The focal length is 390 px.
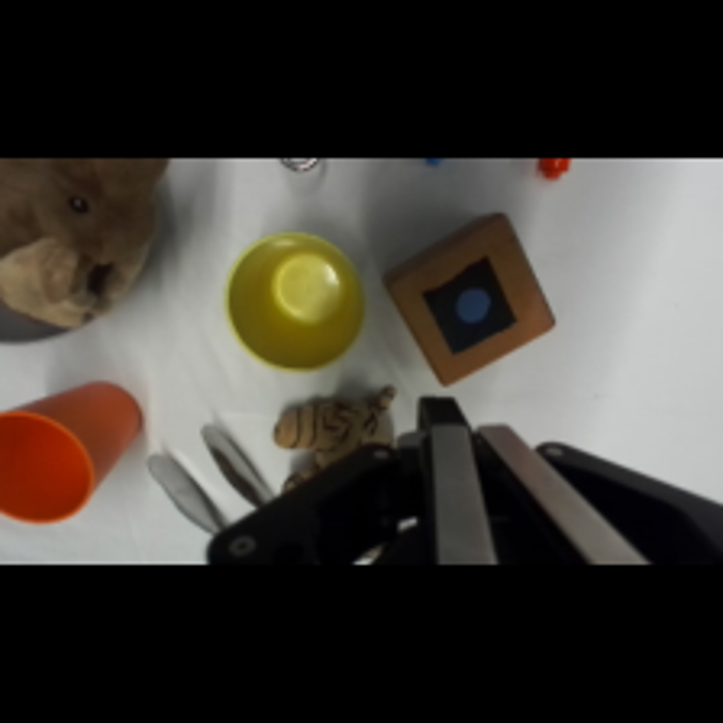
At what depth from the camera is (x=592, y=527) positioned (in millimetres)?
75

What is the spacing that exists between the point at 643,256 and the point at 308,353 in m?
0.263

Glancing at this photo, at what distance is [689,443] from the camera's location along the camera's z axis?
341mm

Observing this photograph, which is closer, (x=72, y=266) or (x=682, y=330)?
(x=72, y=266)

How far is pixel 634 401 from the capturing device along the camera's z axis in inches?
12.97

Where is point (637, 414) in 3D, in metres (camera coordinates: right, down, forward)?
(0.234, 0.041, 0.333)

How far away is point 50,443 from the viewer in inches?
12.05

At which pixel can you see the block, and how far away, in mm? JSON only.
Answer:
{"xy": [469, 298], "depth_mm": 267}

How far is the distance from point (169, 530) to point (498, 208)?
39.3cm

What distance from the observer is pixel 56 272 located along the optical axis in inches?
7.04

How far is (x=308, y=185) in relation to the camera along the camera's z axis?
0.916 ft

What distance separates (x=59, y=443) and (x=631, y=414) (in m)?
0.473

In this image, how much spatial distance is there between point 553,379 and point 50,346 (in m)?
0.407

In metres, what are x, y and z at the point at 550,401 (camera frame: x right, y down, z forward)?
(0.158, 0.030, 0.329)

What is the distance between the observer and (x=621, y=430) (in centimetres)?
33.7

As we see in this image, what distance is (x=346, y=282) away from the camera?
0.925 ft

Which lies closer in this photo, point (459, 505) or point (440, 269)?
point (459, 505)
